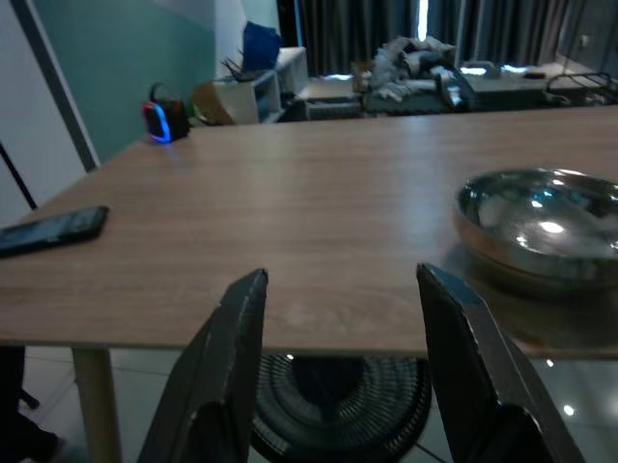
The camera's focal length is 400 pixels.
Q: Report the depth value at the black phone @ (x=54, y=229). In centimeters, please. Leave out the unit.
A: 51.3
Q: Report the depth value at pixel (x=238, y=143). In centimeters, please. Leave out the unit.
A: 85.2
Q: Report the depth value at pixel (x=9, y=337). In centimeters, please. Leave out the unit.
A: 37.6
Q: Report the depth value at pixel (x=302, y=328). In centimeters, please. Leave out the unit.
A: 33.4
